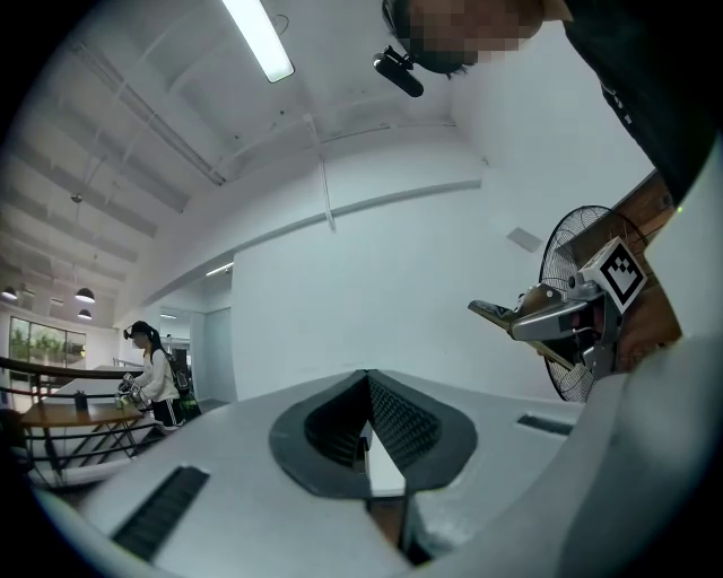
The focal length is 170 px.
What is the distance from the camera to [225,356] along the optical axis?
3.39m

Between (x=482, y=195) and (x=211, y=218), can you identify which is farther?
(x=211, y=218)

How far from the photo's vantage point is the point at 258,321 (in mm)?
1208

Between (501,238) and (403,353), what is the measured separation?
42.53 inches

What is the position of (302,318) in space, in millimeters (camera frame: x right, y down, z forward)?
(-417, 224, 1142)

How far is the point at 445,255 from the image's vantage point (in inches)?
42.20

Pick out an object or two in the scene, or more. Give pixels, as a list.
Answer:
- fan (562, 265)

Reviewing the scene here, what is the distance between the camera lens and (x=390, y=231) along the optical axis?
46.84 inches

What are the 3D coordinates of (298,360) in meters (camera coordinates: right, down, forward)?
(-0.430, 0.504, 1.070)

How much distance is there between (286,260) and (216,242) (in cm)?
105.7

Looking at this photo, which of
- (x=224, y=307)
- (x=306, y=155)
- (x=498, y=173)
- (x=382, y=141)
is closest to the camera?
(x=498, y=173)

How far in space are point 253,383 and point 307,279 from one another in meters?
0.92

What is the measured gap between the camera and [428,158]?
1.25m

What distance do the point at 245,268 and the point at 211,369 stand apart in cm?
427.9

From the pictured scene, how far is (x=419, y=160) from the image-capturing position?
125.5cm

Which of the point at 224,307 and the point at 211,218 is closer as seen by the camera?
the point at 211,218

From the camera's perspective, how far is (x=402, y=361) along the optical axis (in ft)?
3.13

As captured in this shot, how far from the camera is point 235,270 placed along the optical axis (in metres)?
1.40
